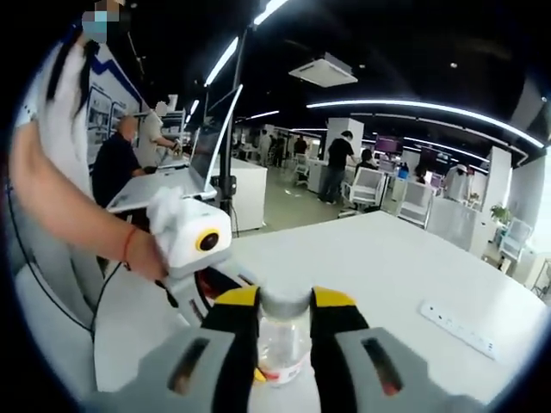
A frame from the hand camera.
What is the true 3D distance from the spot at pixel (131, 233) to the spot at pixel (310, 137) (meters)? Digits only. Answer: 5.859
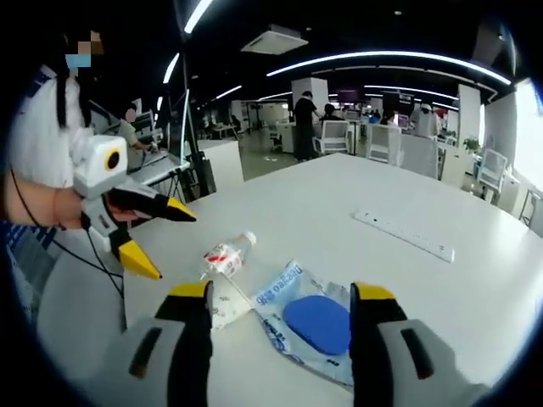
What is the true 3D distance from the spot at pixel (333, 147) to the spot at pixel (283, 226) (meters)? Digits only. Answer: 2.631
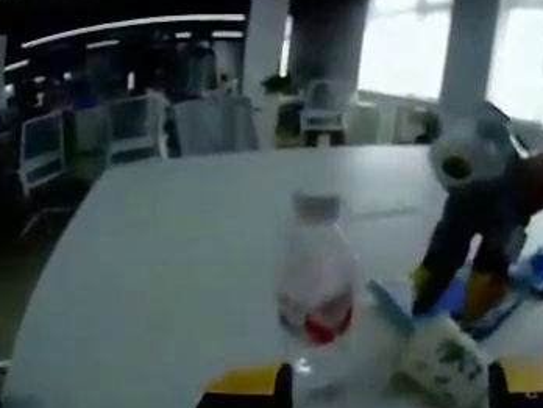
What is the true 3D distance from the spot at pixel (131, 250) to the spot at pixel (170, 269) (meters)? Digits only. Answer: 0.102
